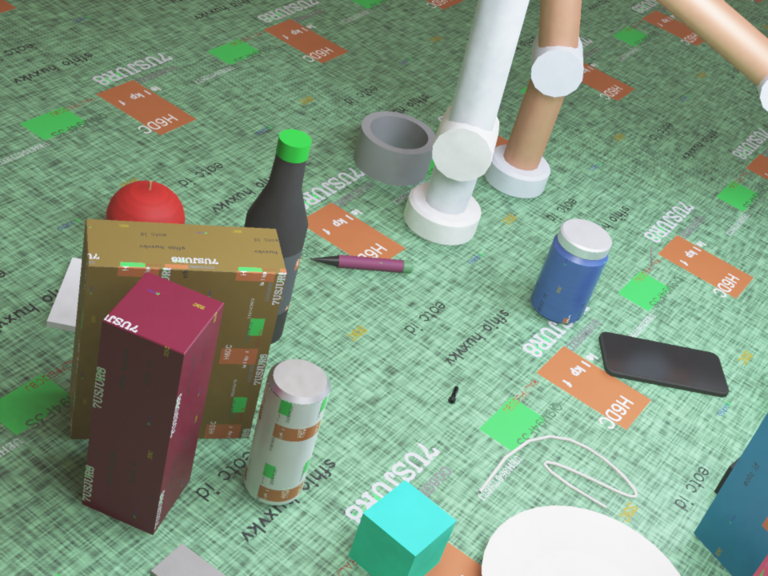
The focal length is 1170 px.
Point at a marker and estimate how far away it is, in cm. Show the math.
Position in the image: (367, 263)
Opposite edges: (310, 258), (412, 267)
Size in the image = sqrt((412 - 310)^2 + (267 - 258)^2) = 102 px
Physical size ≈ 11.6 cm
Distance from the camera = focal length * physical size / size in the image = 1170 * 11.6 / 102 = 133.1 cm
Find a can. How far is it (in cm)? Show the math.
Position in the image: (286, 431)
Opposite edges: (256, 423), (315, 440)
Size in the image = sqrt((315 - 256)^2 + (440 - 423)^2) = 61 px
Physical size ≈ 5.2 cm
Distance from the camera = focal length * physical size / size in the image = 1170 * 5.2 / 61 = 99.7 cm
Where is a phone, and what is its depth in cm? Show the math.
Position in the image: (662, 364)
Opposite edges: (601, 352), (725, 376)
Size in the image = sqrt((725 - 601)^2 + (376 - 352)^2) = 126 px
Physical size ≈ 14.6 cm
Distance from the camera = focal length * physical size / size in the image = 1170 * 14.6 / 126 = 135.6 cm
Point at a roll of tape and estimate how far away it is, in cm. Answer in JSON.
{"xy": [390, 158], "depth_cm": 144.5}
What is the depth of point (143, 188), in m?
1.21
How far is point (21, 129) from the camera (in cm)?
137.6
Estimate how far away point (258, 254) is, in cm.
97.0
